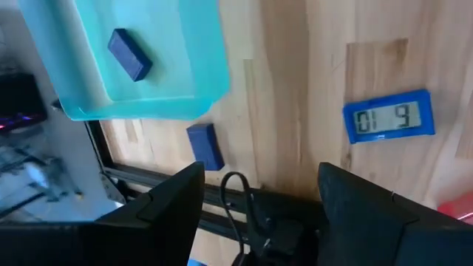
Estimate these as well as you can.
Lining up the fingers on the dark blue block near (135,62) means moving them 0.143 m left and 0.039 m up.
For the fingers to line up with the small blue block near (201,132), the hand should shift 0.057 m left.
Moving straight along its axis, the tool tip reaches the level of the small blue block near (201,132) after 0.191 m.
Along where the gripper points, the separation between its tips and the dark blue block near (135,62) is 0.224 m.
